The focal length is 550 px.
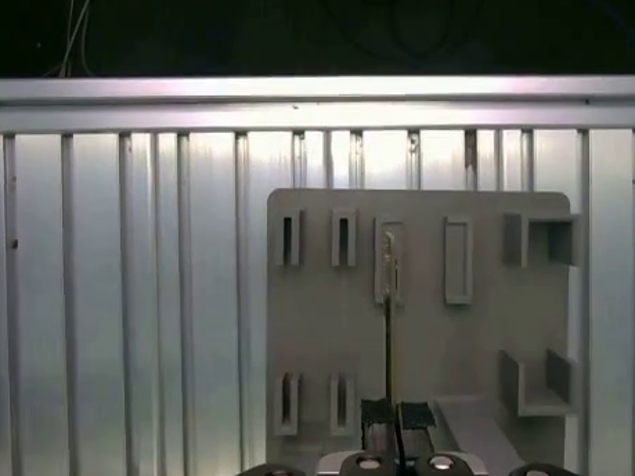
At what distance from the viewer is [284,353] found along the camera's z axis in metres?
0.38

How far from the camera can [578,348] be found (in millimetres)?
377

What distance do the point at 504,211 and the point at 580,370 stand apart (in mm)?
127

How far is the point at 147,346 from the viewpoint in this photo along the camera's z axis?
15.42 inches

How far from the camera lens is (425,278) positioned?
0.37m

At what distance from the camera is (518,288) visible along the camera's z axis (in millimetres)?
368

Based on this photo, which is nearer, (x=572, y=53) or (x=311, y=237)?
(x=311, y=237)

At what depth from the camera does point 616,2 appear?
1.14 metres

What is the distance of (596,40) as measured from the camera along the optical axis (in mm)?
1149

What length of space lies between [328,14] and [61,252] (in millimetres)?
953

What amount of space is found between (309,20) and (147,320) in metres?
0.96

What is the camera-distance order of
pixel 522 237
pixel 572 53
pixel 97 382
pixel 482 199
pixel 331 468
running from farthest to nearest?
pixel 572 53 > pixel 97 382 > pixel 482 199 > pixel 522 237 > pixel 331 468

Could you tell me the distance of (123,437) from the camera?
0.40m

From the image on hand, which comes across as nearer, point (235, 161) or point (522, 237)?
point (522, 237)

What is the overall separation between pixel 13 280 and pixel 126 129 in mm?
132

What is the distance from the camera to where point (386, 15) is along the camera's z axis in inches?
46.06

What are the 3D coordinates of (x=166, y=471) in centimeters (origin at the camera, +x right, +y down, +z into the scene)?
(-10.4, 16.2, 39.6)

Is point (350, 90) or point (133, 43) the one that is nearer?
point (350, 90)

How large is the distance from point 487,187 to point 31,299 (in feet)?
1.07

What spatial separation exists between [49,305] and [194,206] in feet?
0.40

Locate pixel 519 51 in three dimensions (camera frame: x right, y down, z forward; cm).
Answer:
(44.4, -40.9, 115.7)

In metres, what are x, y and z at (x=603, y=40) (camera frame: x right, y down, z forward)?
(0.635, -0.437, 1.148)

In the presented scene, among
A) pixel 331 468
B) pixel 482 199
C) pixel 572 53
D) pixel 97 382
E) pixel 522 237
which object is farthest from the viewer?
pixel 572 53
